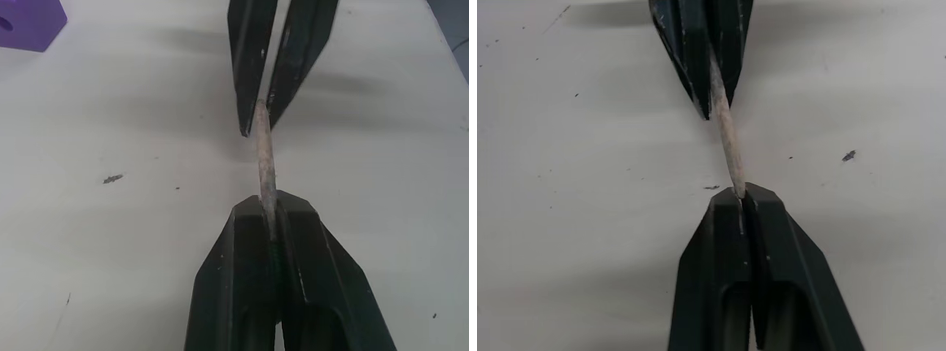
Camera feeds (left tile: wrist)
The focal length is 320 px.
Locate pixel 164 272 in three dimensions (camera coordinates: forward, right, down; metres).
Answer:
(0.107, -0.023, 0.032)

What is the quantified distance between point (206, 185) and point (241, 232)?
5.6 cm

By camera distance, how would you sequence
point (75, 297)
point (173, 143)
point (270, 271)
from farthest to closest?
point (173, 143), point (75, 297), point (270, 271)

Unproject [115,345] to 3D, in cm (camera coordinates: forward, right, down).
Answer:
(9.5, -3.5, 5.1)

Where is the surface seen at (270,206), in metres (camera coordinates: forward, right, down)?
(0.086, 0.010, 0.008)

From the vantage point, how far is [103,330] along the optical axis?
97 millimetres

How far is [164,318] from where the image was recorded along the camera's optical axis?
9.9 centimetres

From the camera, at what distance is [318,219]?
74mm

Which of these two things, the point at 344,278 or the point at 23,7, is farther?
the point at 23,7

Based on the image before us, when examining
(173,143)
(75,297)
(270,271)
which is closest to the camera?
(270,271)

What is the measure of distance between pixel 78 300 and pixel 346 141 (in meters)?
0.12

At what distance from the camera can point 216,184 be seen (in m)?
0.13

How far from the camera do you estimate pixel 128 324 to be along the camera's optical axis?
98 millimetres

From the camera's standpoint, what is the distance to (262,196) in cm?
9.1

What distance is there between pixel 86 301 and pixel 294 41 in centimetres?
10.9

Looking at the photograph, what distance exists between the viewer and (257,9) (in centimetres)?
10.6

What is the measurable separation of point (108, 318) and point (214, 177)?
2.39 inches

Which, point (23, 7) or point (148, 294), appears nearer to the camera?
point (148, 294)

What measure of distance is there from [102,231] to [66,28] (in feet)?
0.44

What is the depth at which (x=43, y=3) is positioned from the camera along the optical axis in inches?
6.26

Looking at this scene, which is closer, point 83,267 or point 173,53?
point 83,267

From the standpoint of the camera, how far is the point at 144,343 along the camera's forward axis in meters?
0.10
